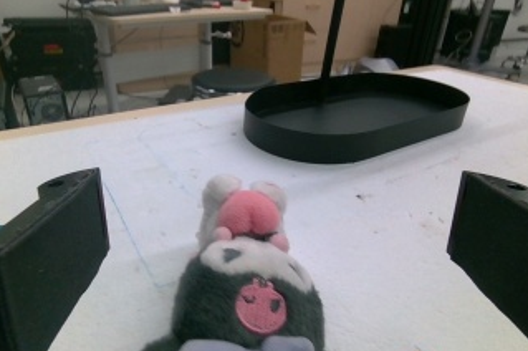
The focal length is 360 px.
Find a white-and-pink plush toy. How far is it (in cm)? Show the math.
Position in the image: (242, 212)
Endpoints: (204, 212), (282, 214)
Apparent span = √((282 − 204)² + (214 − 212)²) = 78 px
Real span ≈ 4.0 cm
Depth = focal length × real span / apparent span = 360 × 4.0 / 78 = 18.5 cm
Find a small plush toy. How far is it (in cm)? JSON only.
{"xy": [247, 318], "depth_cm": 12.5}
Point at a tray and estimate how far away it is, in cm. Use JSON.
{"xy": [381, 110], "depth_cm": 46.4}
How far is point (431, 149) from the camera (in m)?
0.365
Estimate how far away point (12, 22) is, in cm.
227.4
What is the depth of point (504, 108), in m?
0.487
